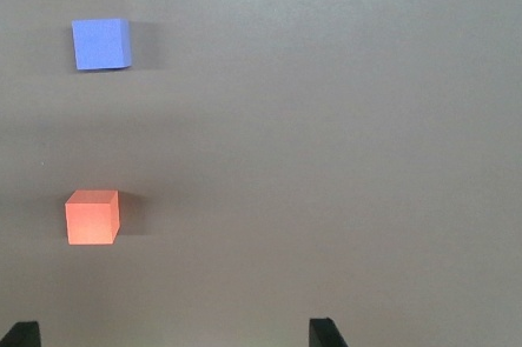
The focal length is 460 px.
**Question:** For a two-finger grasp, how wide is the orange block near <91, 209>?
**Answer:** 7.1 centimetres

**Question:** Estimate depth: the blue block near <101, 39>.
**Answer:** 56.6 centimetres

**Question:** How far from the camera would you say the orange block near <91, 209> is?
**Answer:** 62.8 centimetres

